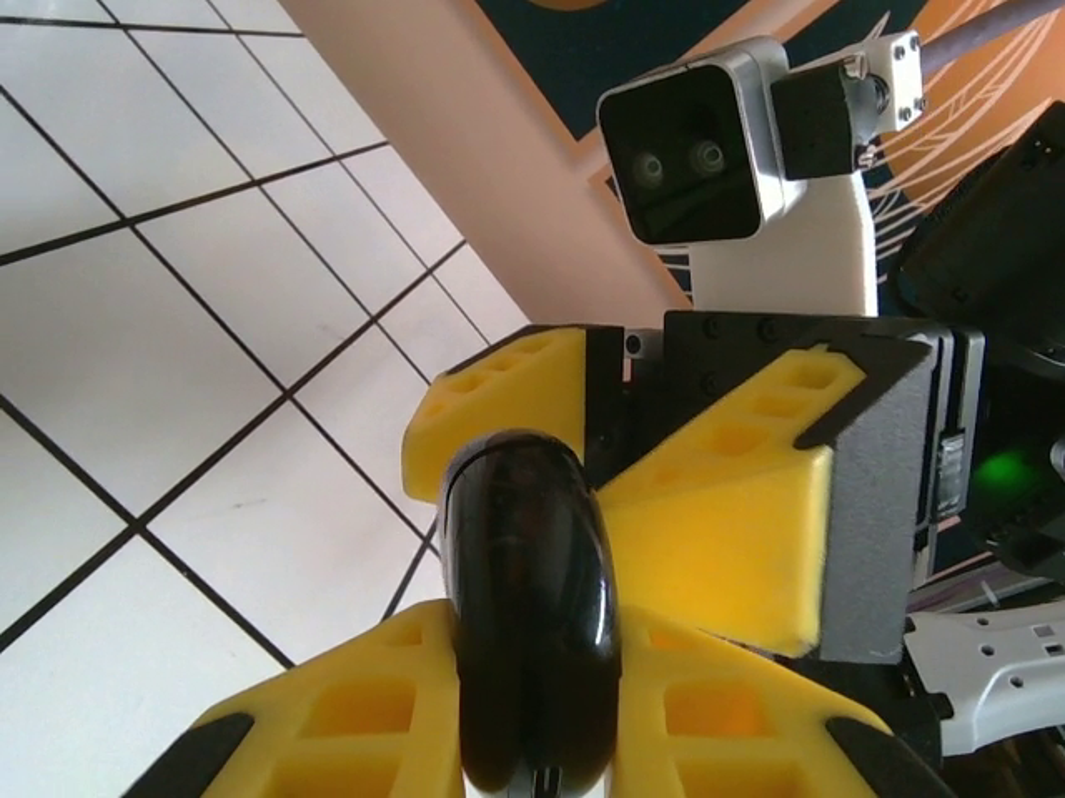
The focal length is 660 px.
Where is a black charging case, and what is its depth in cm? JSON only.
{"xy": [531, 617], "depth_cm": 6.8}
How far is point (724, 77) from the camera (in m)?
0.142
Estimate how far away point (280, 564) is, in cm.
26.1
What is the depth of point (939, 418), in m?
0.134
